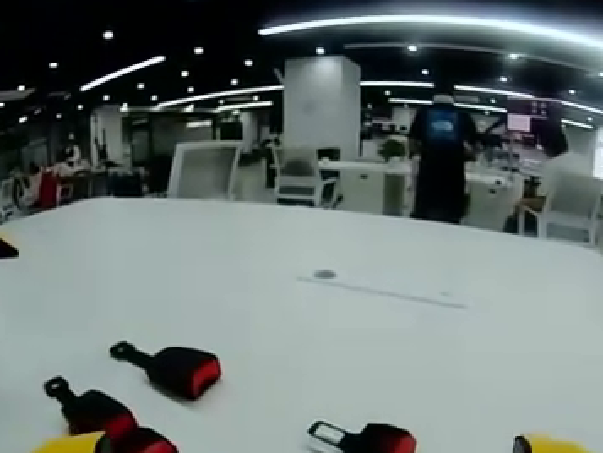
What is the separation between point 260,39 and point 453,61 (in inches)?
127.03

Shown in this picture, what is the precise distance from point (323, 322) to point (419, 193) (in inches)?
98.26

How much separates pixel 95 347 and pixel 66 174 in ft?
18.96

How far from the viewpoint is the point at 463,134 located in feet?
8.34

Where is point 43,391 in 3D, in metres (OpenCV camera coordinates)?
(-0.310, 0.180, 0.307)

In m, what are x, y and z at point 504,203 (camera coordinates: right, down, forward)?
(1.775, -0.262, 2.795)

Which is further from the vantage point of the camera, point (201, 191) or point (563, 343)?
point (201, 191)

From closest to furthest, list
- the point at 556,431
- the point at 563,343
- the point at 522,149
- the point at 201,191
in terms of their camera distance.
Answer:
the point at 556,431
the point at 563,343
the point at 201,191
the point at 522,149

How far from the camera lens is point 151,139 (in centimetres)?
626.4

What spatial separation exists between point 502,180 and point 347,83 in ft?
11.50

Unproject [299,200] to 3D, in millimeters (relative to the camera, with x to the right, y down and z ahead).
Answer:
(-16, -263, 3555)

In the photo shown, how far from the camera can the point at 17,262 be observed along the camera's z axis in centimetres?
79.6

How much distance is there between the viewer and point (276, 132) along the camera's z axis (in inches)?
244.22

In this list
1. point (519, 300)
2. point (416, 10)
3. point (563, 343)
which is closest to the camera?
point (563, 343)

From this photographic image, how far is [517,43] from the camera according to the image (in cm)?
387.8

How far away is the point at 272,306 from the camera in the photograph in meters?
0.54

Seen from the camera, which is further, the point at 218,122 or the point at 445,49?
the point at 218,122

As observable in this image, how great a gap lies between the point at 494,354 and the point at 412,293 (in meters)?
0.20

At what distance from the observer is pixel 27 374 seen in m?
0.33

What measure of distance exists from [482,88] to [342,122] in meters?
2.68

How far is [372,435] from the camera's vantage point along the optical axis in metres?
0.24

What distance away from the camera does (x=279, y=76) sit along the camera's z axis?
604.4 centimetres

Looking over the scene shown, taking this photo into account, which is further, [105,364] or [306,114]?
[306,114]
